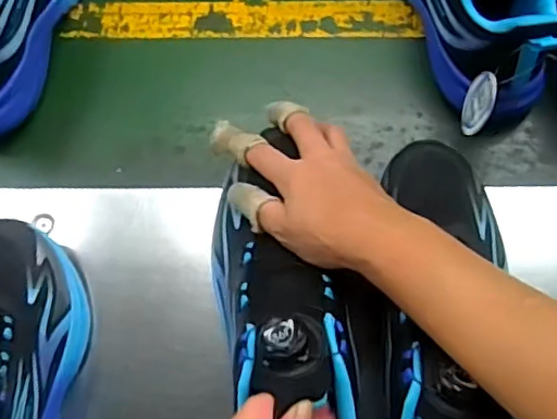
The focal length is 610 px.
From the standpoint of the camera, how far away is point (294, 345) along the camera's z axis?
1.070ft

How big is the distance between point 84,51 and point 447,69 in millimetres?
334

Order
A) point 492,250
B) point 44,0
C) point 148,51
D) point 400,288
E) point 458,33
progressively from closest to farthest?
point 400,288, point 492,250, point 458,33, point 44,0, point 148,51

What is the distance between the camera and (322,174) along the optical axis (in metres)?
0.387

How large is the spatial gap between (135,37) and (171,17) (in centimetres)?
3.8

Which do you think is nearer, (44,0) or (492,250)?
(492,250)

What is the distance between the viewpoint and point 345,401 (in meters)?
0.341

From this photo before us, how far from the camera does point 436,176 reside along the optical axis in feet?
1.387

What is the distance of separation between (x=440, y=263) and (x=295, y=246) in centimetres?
9.8

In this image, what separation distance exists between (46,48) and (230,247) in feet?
0.912

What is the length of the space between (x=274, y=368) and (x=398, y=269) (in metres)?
0.086

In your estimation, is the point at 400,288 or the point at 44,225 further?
the point at 44,225

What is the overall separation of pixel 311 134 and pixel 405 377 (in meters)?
0.179

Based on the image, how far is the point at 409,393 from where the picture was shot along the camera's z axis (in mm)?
332

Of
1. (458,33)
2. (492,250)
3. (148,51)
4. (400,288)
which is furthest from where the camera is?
(148,51)

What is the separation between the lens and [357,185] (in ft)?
1.229

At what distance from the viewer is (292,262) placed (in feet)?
1.260

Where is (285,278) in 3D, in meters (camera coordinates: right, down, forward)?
(0.005, 0.042, 0.375)

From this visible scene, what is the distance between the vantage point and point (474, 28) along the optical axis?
1.494 feet

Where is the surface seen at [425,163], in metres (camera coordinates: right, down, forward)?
(0.106, -0.033, 0.429)

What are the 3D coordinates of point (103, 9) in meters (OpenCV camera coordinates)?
(-0.164, -0.190, 0.590)

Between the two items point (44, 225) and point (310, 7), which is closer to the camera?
point (44, 225)

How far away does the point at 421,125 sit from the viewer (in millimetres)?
527
